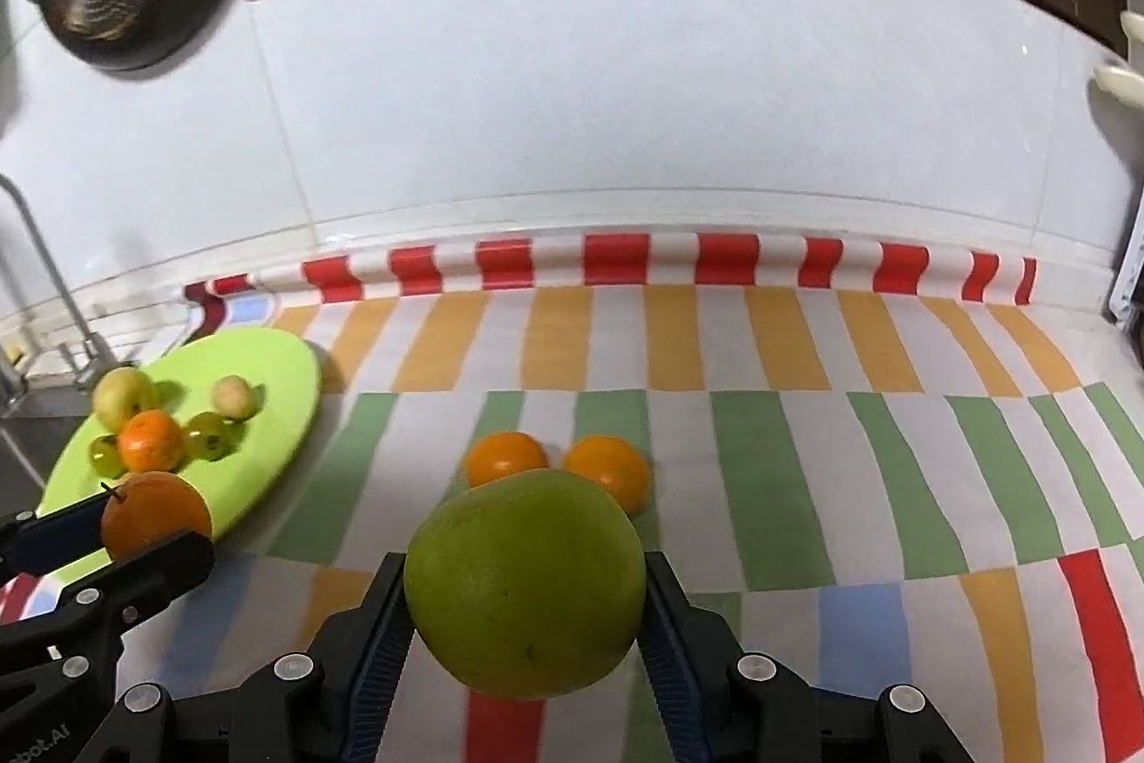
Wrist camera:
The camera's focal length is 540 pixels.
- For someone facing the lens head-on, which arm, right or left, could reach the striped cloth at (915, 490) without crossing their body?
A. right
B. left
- B
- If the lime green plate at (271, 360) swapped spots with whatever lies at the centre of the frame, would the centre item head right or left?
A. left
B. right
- A
